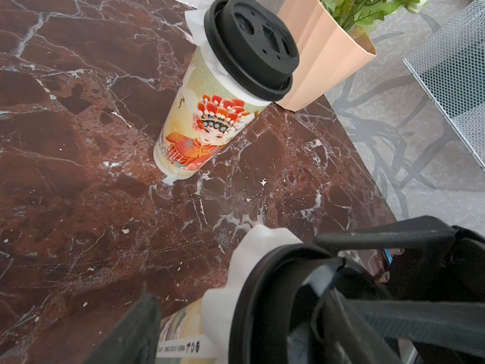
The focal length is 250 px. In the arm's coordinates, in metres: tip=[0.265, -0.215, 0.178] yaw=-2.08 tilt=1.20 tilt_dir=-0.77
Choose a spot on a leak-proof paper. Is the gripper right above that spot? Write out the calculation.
Leak-proof paper: pixel (250, 252)
Spot straight below the gripper: (239, 306)
Offset right in the image ≈ 0.013 m
Offset up in the image ≈ 0.026 m
Image right, in the arm's axes = (cos(yaw), sin(yaw)) = (cos(-2.08), sin(-2.08)) = (-0.487, -0.873)
Image up, in the arm's axes = (-sin(yaw), cos(yaw)) = (0.873, -0.487)
Move = offset right * image right + offset up * image up = 0.013 * (-0.487, -0.873) + 0.026 * (0.873, -0.487) = (0.016, -0.024) m
Target = tip + move = (0.265, -0.215) + (0.016, -0.024) = (0.281, -0.239) m
Distance to move = sqrt(0.016^2 + (-0.024)^2) = 0.029 m
Lined up (within 0.02 m)? 0.029 >= 0.02, so no
